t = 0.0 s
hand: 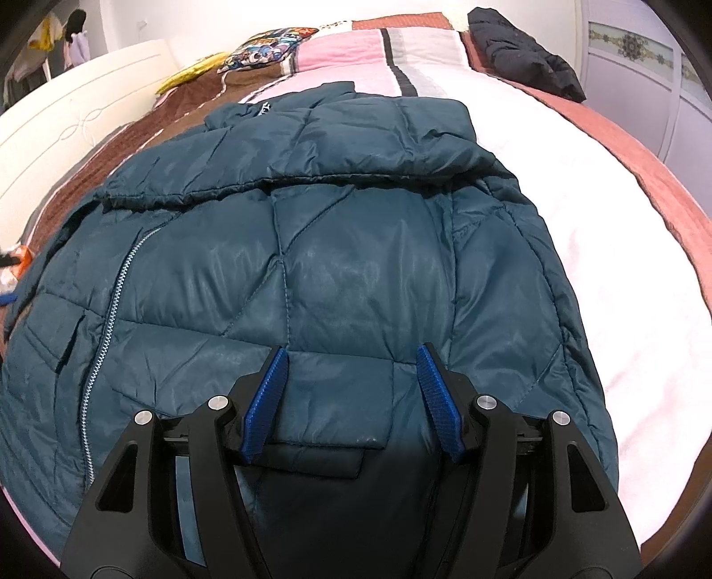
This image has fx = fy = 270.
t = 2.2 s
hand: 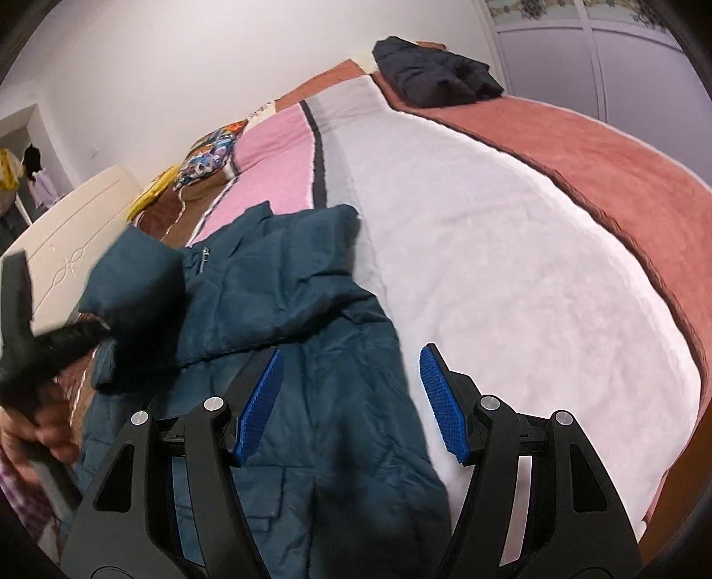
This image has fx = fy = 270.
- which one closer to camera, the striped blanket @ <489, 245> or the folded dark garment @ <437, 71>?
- The striped blanket
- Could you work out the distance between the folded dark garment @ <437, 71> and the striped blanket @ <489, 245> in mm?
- 753 mm
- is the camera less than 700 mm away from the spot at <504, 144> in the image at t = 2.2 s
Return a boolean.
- True
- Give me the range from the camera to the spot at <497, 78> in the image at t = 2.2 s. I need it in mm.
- 1258 mm
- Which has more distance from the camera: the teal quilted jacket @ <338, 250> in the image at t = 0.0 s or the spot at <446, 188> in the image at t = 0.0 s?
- The spot at <446, 188> in the image at t = 0.0 s
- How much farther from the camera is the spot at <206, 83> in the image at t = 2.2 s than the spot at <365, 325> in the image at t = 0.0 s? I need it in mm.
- 909 mm
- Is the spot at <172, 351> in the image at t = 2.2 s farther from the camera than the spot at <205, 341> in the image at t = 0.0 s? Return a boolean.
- True
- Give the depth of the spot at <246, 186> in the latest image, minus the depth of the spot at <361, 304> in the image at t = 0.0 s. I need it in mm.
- 653 mm
